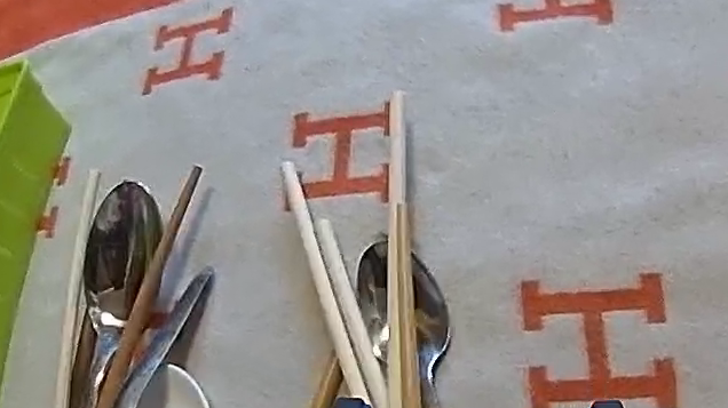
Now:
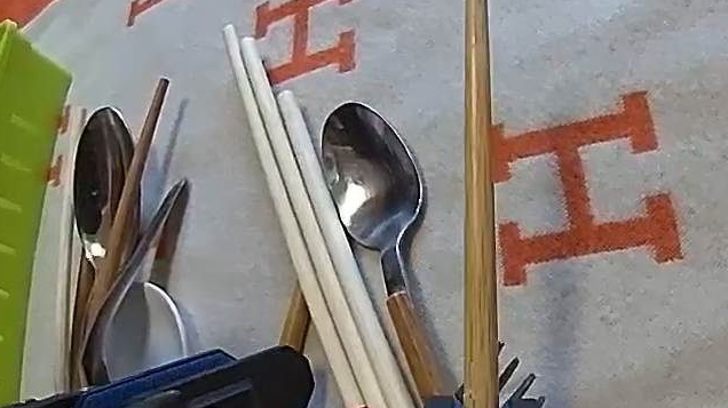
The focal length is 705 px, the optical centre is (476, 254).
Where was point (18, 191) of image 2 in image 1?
[10, 236]
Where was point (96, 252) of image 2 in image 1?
[107, 320]
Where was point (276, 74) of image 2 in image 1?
[313, 189]
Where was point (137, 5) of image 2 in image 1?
[155, 74]
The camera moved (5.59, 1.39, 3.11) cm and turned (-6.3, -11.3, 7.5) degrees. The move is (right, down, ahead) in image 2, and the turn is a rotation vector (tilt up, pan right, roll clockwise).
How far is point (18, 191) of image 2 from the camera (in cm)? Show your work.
In image 1: (10, 236)
Lens distortion: too large to triangulate
Estimated depth ≈ 27.9 cm
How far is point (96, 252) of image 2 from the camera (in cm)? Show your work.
In image 1: (107, 320)
Lens distortion: too large to triangulate
Estimated depth ≈ 24.4 cm
